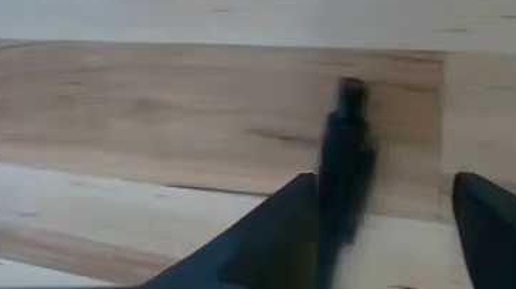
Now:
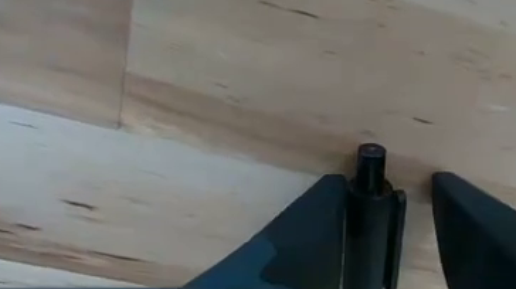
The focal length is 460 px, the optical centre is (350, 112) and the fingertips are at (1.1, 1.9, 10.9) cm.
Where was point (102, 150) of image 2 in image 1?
[426, 241]
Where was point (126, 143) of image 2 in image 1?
[445, 233]
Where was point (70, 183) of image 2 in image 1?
[402, 271]
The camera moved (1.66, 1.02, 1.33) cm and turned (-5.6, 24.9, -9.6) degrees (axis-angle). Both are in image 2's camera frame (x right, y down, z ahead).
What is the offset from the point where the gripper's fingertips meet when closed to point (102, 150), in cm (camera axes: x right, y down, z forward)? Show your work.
Same point in image 1: (426, 241)
Lens distortion: small
Without the rotation = (426, 241) rotated by (5.6, -24.9, 9.6) degrees = (204, 190)
Shift in x = 204 − 102 = 102 px
Pixels from centre = 204 − 350 = -146 px
Depth = (focal length × move right − pixels from centre × move ahead) ÷ shift = (460 × 1.66 − (-146) × 1.33) ÷ 102 = (763.6 − (-194.18)) ÷ 102 = 957.78 ÷ 102 = 9.4 cm
Right of the camera = (x − centre x) × depth ÷ focal length = (102 − 350) × 9.4 ÷ 460 = -5.1 cm
Down from the camera = (y − centre y) × depth ÷ focal length = (150 − 112) × 9.4 ÷ 460 = 0.8 cm
Offset = (right, down, depth) − fingertips = (-5.1, 0.8, 9.4) − (1.1, 1.9, 10.9) = (-6.2, -1.1, -1.5) cm
Is that point where the fingertips would close? no
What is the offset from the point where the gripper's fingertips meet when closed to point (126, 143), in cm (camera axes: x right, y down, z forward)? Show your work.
Same point in image 1: (445, 233)
Lens distortion: small
Without the rotation = (445, 233) rotated by (5.6, -24.9, 9.6) degrees = (225, 184)
Shift in x = 225 − 126 = 99 px
Pixels from centre = 225 − 350 = -125 px
Depth = (focal length × move right − pixels from centre × move ahead) ÷ shift = (460 × 1.66 − (-125) × 1.33) ÷ 99 = (763.6 − (-166.25)) ÷ 99 = 929.85 ÷ 99 = 9.4 cm
Right of the camera = (x − centre x) × depth ÷ focal length = (126 − 350) × 9.4 ÷ 460 = -4.6 cm
Down from the camera = (y − centre y) × depth ÷ focal length = (143 − 112) × 9.4 ÷ 460 = 0.6 cm
Offset = (right, down, depth) − fingertips = (-4.6, 0.6, 9.4) − (1.1, 1.9, 10.9) = (-5.7, -1.3, -1.5) cm
Is that point where the fingertips would close? no
